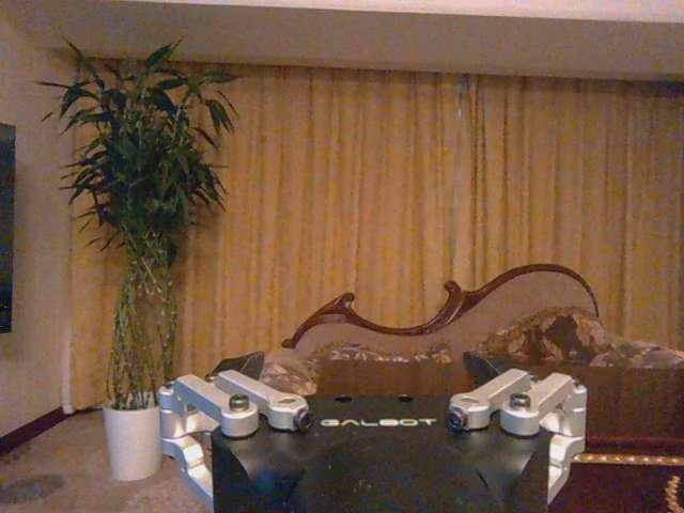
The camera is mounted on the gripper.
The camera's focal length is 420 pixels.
Camera distance of the spot at pixel (564,282)?
[A] 4.0 ft
[B] 7.4 ft
B
At what distance from the camera does the spot at pixel (371,227) appear?
[A] 12.9 ft
[B] 26.0 ft
[C] 9.1 ft
[D] 18.3 ft
C
How far from the camera would you say the spot at pixel (622,384) is?
[A] 1.9 ft
[B] 3.1 ft
B
